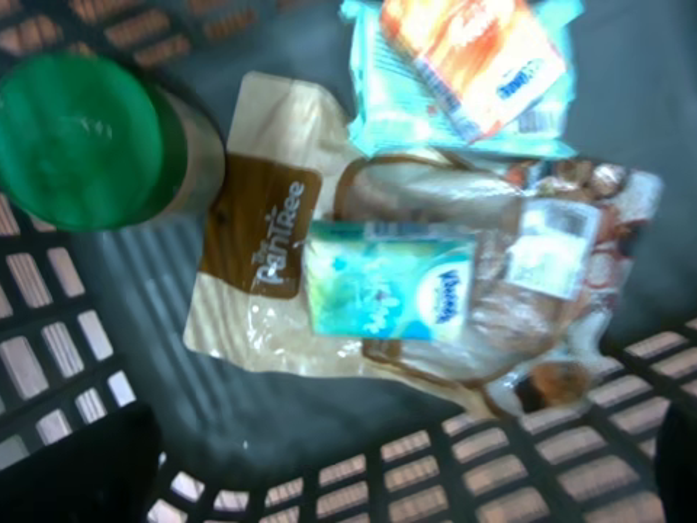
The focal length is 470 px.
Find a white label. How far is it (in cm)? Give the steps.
Location: (551, 249)
Opposite edges: (538, 291), (565, 203)
Span in pixels = sqrt((565 - 538)^2 + (291 - 203)^2) = 92 px
Actual span: about 4.8 cm
Depth = focal length * actual span / span in pixels = 470 * 4.8 / 92 = 24.5 cm
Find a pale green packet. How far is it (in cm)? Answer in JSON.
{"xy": [402, 122], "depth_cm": 23.6}
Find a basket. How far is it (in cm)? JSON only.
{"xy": [38, 297], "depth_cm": 21.4}
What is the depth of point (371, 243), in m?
0.206
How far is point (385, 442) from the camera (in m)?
0.273
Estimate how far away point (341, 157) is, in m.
0.240
